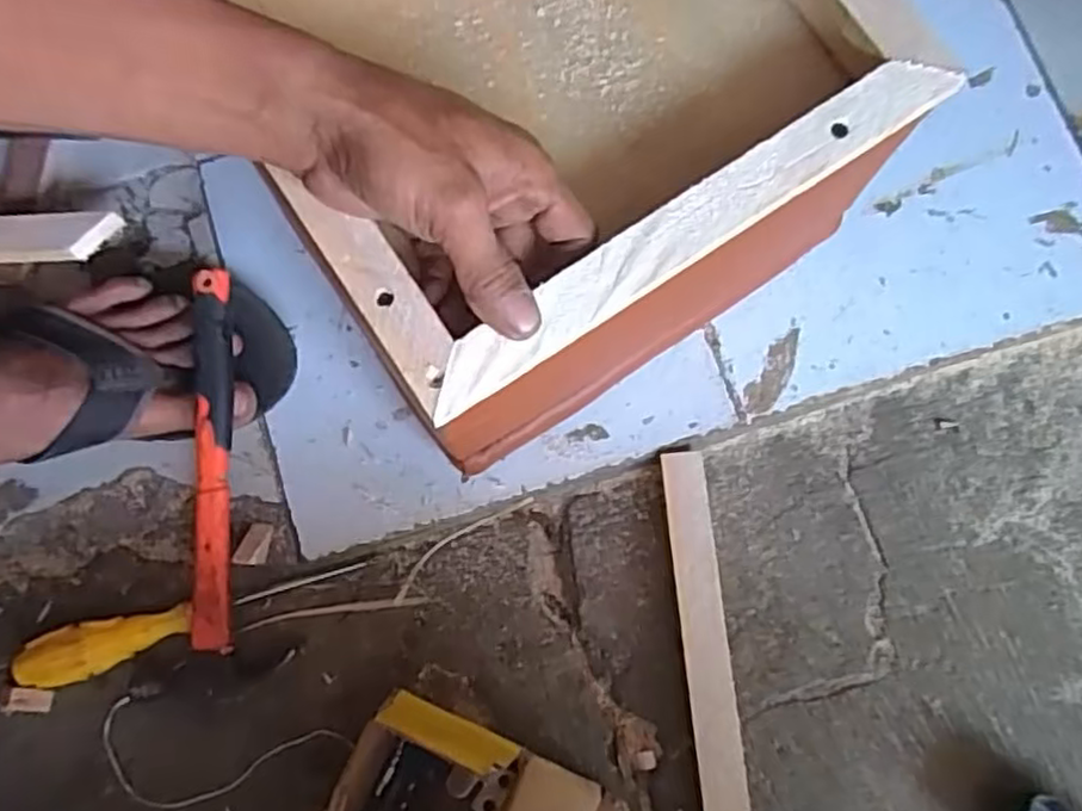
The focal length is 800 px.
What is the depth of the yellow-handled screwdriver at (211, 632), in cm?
49.3
